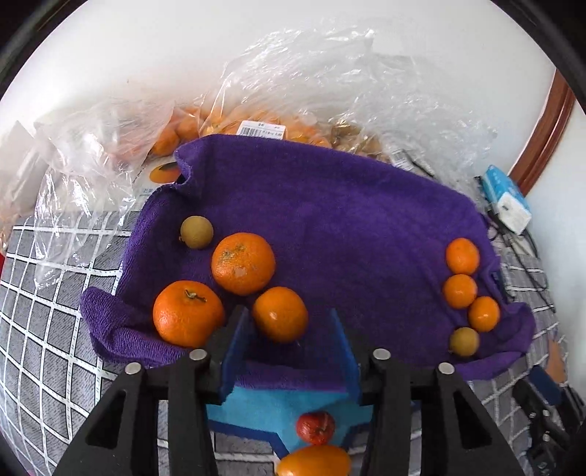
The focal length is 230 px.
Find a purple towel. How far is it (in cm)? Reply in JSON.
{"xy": [348, 220], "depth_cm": 20.2}
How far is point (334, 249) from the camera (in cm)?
18.0
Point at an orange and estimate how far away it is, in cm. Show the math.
Position in the image: (280, 314)
Endpoints: (263, 293), (300, 336)
Size in the image = sqrt((300 - 263)**2 + (336 - 293)**2) = 57 px
Physical size ~ 3.2 cm
Depth = focal length * physical size / size in the image = 230 * 3.2 / 57 = 12.9 cm
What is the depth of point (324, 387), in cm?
9.9
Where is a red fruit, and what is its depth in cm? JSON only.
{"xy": [315, 427], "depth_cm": 9.7}
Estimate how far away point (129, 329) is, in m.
0.10
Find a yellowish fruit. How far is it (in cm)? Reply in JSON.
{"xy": [197, 231], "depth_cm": 15.2}
